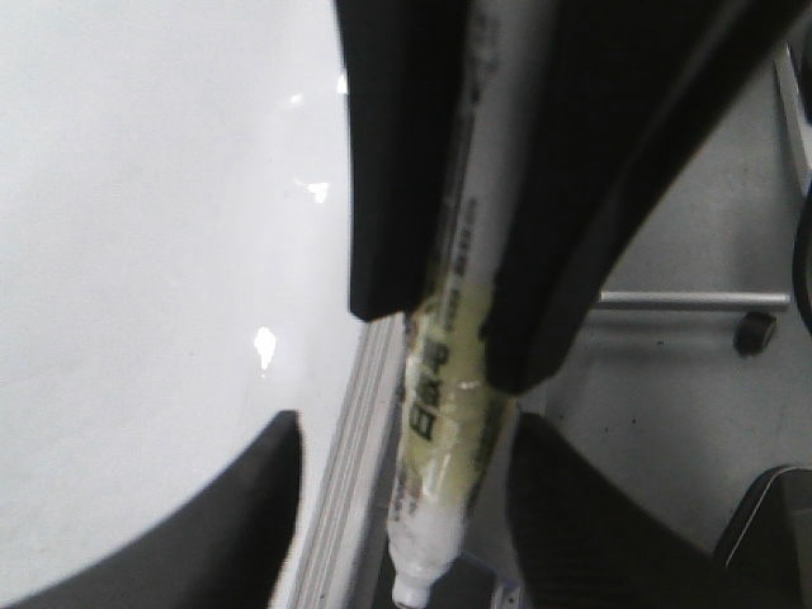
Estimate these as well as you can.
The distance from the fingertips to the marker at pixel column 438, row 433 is 0.019 metres.
